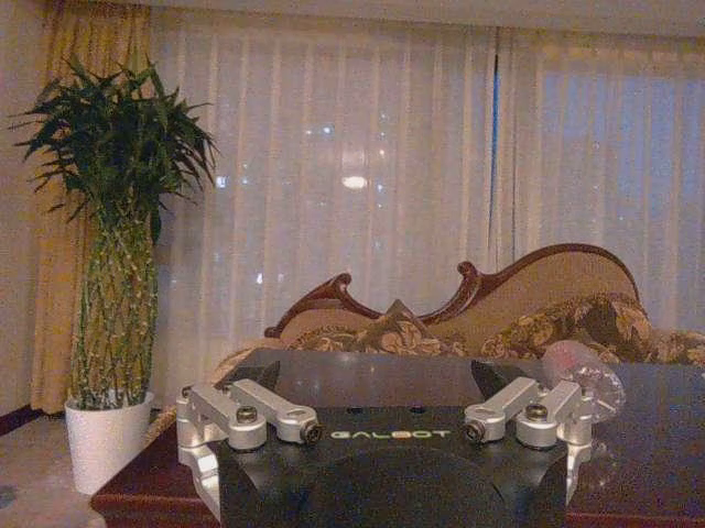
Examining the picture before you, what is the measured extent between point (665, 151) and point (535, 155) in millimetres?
821

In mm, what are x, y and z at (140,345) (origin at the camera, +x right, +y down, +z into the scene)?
(-966, 346, 1956)

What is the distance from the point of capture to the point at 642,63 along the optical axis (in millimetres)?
2686

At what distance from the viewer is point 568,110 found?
2.667m

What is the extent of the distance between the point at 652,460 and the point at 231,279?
2447 millimetres

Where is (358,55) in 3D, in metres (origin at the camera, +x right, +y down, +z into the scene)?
(0.027, -1.286, 2.595)

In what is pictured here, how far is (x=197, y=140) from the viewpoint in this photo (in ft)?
6.205

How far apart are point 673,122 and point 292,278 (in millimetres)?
2552

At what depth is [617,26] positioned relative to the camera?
239.0 centimetres

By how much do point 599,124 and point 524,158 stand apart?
20.59 inches

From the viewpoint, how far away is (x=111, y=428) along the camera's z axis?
1.735 m

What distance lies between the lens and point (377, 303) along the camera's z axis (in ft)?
8.574

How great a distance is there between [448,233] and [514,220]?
428 millimetres

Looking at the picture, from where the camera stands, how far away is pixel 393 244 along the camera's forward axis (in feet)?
8.601

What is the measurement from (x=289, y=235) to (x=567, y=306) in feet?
5.097

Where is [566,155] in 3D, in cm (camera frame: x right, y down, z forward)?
(131.0, -70.4, 266.2)

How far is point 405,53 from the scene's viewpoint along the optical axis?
2.602 metres

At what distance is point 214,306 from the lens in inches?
102.15
